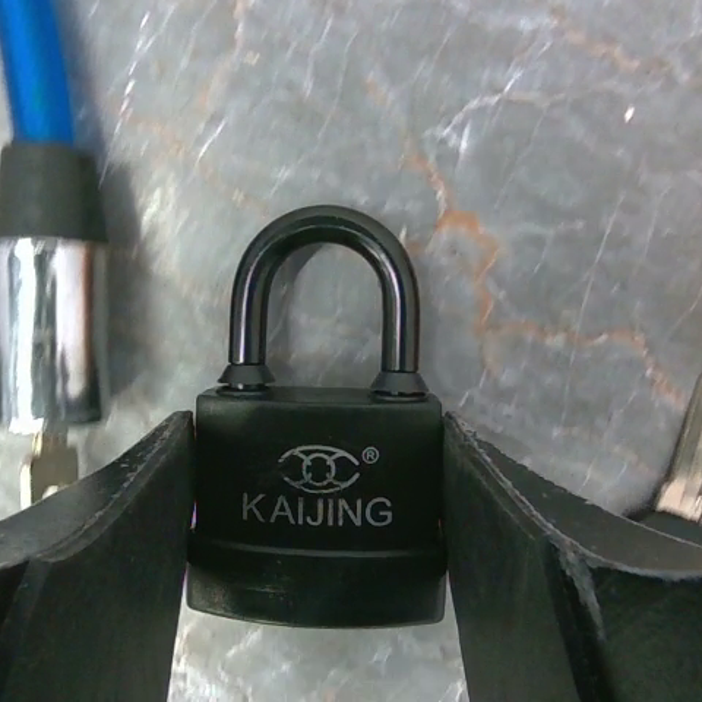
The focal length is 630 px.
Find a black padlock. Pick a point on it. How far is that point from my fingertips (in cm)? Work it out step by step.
Where the fingertips would meet: pixel (317, 424), depth ≈ 15.0 cm
Black padlock: pixel (316, 540), depth ≈ 12.7 cm
Ahead = object depth - fingertip depth = 12.7 - 15.0 = -2.3 cm
Right of the fingertips ≈ 0.0 cm
Down from the fingertips ≈ 2.1 cm
Straight-line distance = √(ahead² + right² + down²) = √((-2.3)² + 0.0² + 2.1²) = 3.1 cm
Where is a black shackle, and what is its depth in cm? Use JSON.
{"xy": [325, 223], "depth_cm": 14.0}
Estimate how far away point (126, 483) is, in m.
0.099
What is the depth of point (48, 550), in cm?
7.2
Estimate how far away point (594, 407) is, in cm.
15.2
